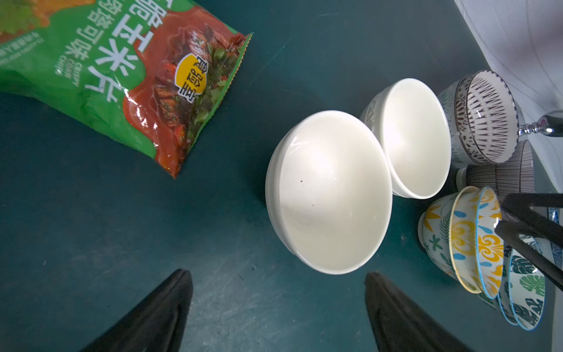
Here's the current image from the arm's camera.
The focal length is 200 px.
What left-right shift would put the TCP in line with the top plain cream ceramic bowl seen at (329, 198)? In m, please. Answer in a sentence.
In the left-right direction, the top plain cream ceramic bowl seen at (329, 198) is displaced from the claw by 0.05 m to the right.

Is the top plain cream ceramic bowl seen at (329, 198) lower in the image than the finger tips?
No.

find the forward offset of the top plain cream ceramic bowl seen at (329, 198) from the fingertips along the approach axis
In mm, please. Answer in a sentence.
To be level with the top plain cream ceramic bowl seen at (329, 198), the gripper must still advance 105 mm.

